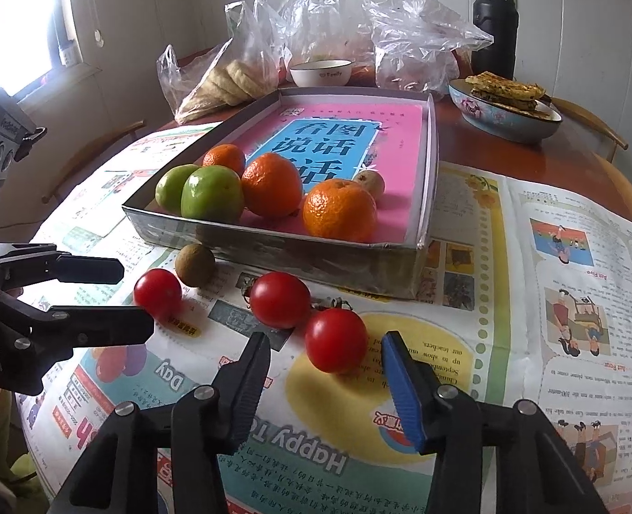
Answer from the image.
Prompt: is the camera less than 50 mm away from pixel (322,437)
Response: No.

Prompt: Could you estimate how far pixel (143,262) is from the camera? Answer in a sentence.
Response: By my estimate, pixel (143,262) is 195 mm from the camera.

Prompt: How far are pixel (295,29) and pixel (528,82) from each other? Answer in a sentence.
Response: The straight-line distance between pixel (295,29) and pixel (528,82) is 966 mm.

